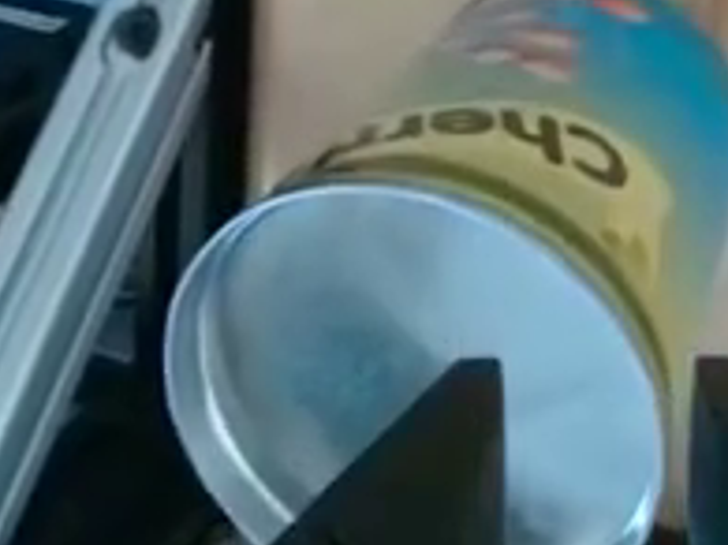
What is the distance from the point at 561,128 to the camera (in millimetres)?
154

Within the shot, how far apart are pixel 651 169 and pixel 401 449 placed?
9.0 centimetres

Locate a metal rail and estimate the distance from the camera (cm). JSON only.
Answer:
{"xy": [20, 360], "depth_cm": 23.1}

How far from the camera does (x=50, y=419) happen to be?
0.782 ft

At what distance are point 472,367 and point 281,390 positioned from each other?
2.52 inches

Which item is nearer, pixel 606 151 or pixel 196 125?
pixel 606 151

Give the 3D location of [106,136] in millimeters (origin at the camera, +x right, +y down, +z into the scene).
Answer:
(-50, -27, 243)

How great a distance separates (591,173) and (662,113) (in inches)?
1.26

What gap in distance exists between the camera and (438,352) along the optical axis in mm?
148

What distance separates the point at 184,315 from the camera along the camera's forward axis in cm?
15.9

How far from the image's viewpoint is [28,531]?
26.0 cm

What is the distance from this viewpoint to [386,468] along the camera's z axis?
0.079m

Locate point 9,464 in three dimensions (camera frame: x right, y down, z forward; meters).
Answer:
(-0.065, 0.035, 0.234)

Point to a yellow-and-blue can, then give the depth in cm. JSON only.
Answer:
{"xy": [524, 248], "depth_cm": 13.4}

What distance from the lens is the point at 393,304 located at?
0.147 metres

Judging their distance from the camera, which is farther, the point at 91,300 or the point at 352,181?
the point at 91,300

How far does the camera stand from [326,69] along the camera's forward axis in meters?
0.251

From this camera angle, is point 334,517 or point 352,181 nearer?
point 334,517
